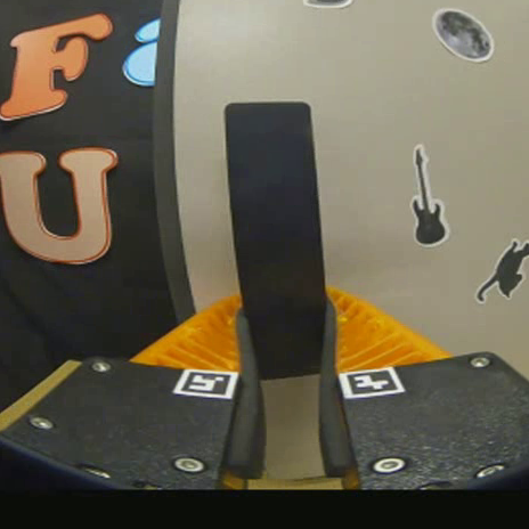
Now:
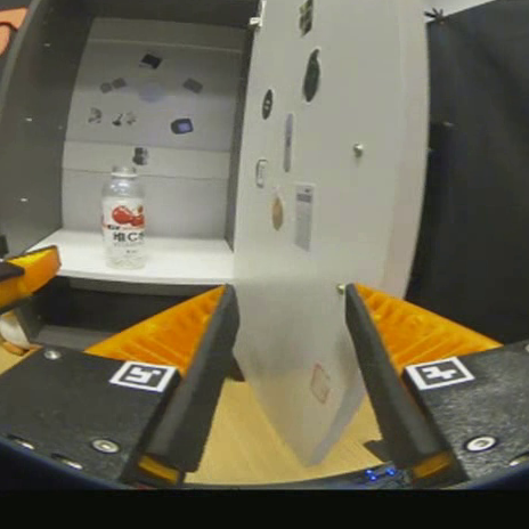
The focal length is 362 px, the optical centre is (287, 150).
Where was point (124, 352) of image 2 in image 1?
on the gripper
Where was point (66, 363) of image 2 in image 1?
on the gripper
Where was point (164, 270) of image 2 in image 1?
hidden
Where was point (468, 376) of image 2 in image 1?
on the gripper
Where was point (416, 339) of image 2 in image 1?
on the gripper
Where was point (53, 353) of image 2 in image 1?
on the gripper
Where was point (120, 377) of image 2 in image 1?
on the gripper
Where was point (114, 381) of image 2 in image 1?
on the gripper
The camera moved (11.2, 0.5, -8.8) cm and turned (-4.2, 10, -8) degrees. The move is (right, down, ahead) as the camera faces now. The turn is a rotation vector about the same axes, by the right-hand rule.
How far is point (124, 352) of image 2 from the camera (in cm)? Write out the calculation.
In image 1: it moves with the camera, so can't triangulate
Estimated depth ~ 8.0 cm
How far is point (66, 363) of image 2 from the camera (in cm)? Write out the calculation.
In image 1: it moves with the camera, so can't triangulate
Estimated depth ~ 6.2 cm
